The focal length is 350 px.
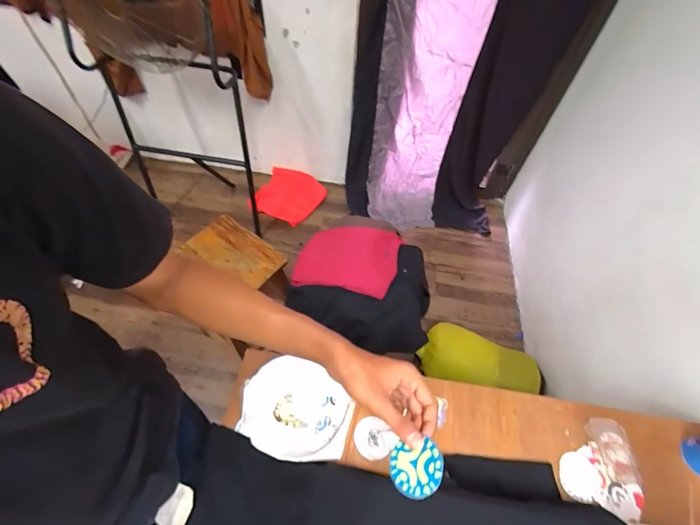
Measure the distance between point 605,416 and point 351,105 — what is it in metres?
1.533

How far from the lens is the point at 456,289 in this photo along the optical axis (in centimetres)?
177.9

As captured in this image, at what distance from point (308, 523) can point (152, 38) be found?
141.3 centimetres

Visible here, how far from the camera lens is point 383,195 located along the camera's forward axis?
2.020m

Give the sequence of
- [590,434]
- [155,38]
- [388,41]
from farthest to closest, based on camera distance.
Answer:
[388,41], [155,38], [590,434]

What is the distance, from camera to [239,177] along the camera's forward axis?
207.1 centimetres

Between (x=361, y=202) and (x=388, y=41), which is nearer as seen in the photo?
(x=388, y=41)

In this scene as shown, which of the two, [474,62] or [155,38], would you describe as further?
[474,62]

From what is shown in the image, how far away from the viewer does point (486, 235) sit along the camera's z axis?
2026mm

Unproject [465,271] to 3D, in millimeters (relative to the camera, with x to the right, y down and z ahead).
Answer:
(590, 45, 1803)

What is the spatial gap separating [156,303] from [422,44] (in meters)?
1.458

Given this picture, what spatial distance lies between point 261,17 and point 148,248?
55.44 inches

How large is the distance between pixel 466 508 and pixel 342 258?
664 millimetres

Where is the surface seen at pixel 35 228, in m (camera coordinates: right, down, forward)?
(-0.203, -0.022, 0.227)

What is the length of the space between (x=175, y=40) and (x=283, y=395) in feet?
3.840

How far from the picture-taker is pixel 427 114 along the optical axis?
1.651 metres

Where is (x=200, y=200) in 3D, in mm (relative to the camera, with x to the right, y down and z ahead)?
(-872, -361, 2053)

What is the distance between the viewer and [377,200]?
1.952 m

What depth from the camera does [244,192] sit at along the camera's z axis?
2.036 m

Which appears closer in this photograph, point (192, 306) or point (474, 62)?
point (192, 306)

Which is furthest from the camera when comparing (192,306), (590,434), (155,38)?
(155,38)

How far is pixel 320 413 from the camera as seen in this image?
63.4cm

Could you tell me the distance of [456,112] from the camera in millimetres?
1629
